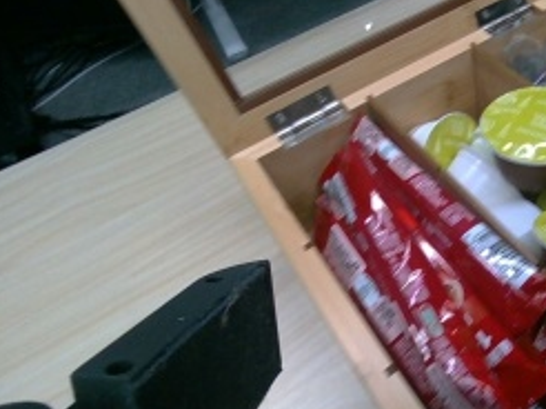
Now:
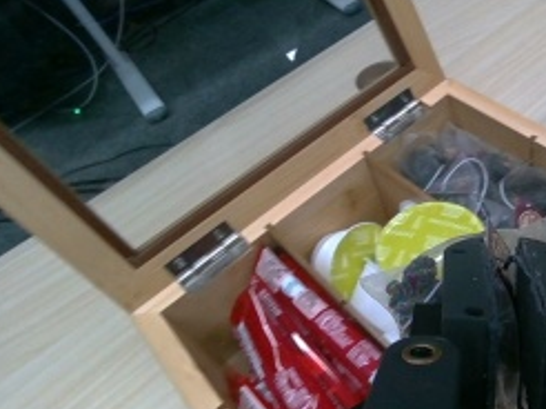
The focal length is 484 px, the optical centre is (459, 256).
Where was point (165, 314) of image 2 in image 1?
[261, 161]
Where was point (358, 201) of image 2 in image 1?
[455, 97]
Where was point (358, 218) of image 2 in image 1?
[455, 110]
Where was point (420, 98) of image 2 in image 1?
[533, 3]
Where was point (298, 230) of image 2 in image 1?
[395, 110]
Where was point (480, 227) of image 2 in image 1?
out of view
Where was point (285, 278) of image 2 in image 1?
[381, 143]
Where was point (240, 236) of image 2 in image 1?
[340, 104]
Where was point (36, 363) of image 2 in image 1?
[125, 218]
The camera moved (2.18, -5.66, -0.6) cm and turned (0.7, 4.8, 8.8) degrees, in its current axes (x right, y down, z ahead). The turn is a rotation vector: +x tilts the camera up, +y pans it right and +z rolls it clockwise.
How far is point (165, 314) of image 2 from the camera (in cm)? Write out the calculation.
Same point in image 1: (261, 161)
Lens distortion: small
Without the rotation = (261, 161) rotated by (-0.7, -4.8, -8.8) degrees = (200, 199)
Parallax in y = 199 - 314 = -115 px
Pixels from centre = 199 - 256 = -57 px
Depth = (focal length * move down - pixels from centre * move ahead) / parallax = (484 * (-5.66) - (-57) * (-0.6)) / (-115) = (-2739.44 - 34.2) / (-115) = -2773.64 / (-115) = 24.1 cm
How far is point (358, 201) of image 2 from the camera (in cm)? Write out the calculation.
Same point in image 1: (455, 97)
Lens distortion: small
Without the rotation = (455, 97) rotated by (-0.7, -4.8, -8.8) degrees = (391, 108)
Parallax in y = 108 - 201 = -93 px
Pixels from centre = 108 - 256 = -148 px
Depth = (focal length * move down - pixels from centre * move ahead) / parallax = (484 * (-5.66) - (-148) * (-0.6)) / (-93) = (-2739.44 - 88.8) / (-93) = -2828.24 / (-93) = 30.4 cm
